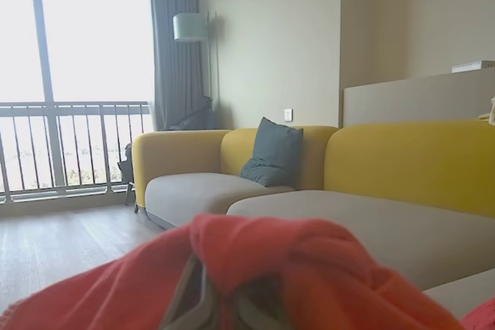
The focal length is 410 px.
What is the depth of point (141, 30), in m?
3.711
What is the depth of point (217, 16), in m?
3.544
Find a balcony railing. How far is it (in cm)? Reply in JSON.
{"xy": [5, 150], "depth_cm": 333.3}
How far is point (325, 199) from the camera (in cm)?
165.1
